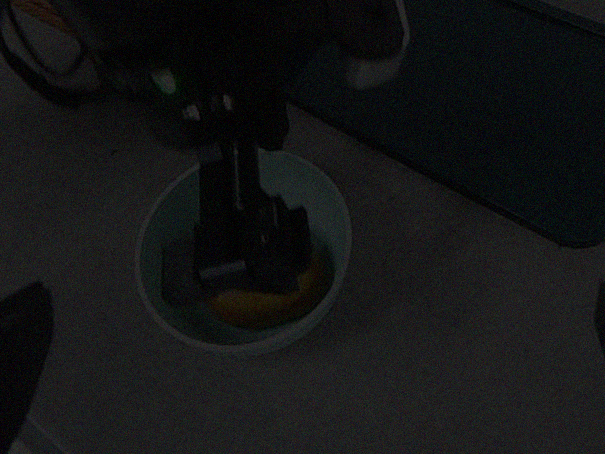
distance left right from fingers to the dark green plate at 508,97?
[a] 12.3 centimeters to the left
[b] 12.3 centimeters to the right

[b] 12.3 centimeters to the right

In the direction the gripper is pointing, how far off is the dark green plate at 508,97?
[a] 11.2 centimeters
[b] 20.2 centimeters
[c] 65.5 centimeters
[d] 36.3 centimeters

[d] 36.3 centimeters

